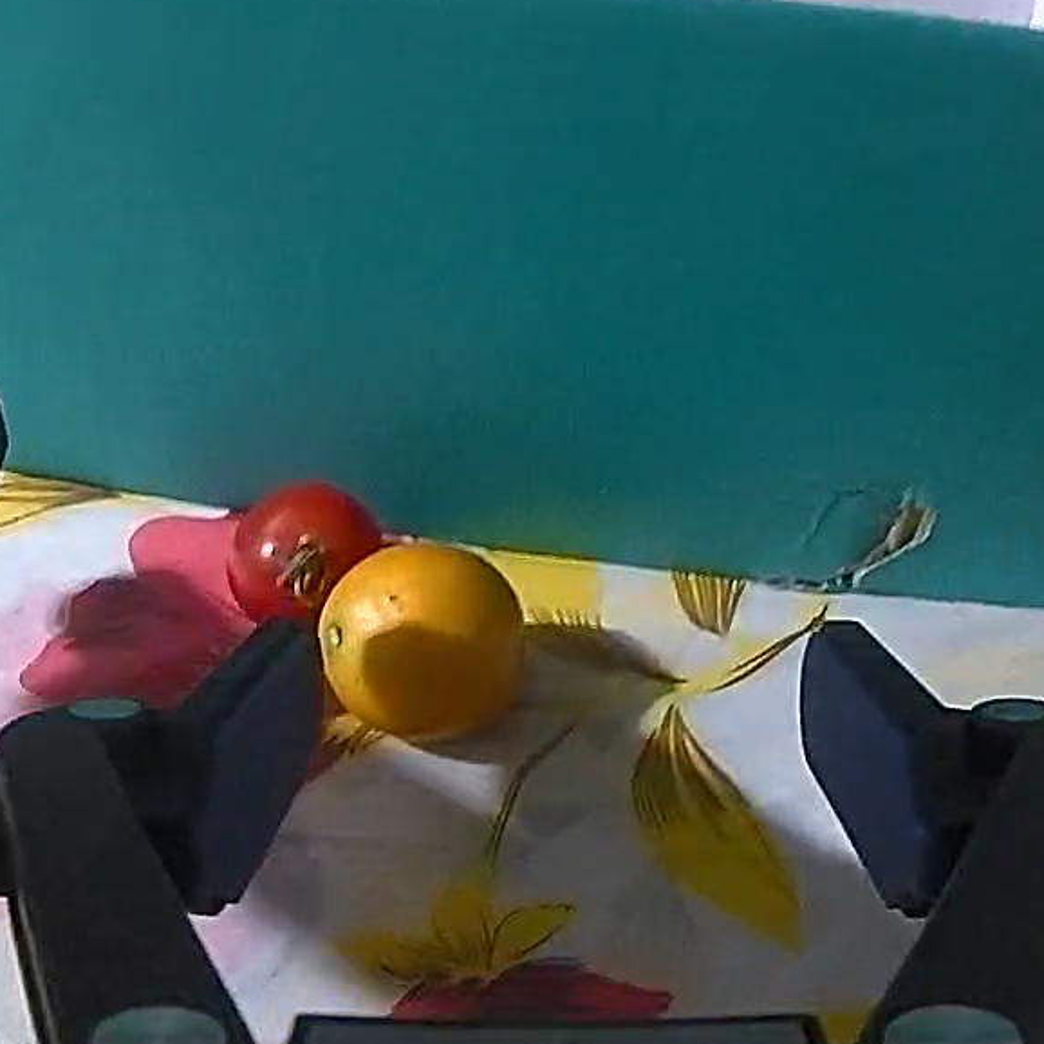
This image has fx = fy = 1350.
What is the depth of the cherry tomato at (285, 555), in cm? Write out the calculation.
Actual span ≈ 2.6 cm
Edge pixels: (238, 604), (347, 493)
Apparent span = √((347 - 238)² + (604 - 493)²) = 156 px
Distance = focal length × actual span / apparent span = 1350 × 2.6 / 156 = 22.5 cm
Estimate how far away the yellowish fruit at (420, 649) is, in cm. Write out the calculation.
Actual span ≈ 3.0 cm
Edge pixels: (420, 542), (420, 743)
Apparent span = 743 - 542 = 201 px
Distance = focal length × actual span / apparent span = 1350 × 3.0 / 201 = 20.1 cm
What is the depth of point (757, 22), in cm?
17.6
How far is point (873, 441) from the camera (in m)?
0.213
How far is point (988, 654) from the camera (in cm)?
22.1
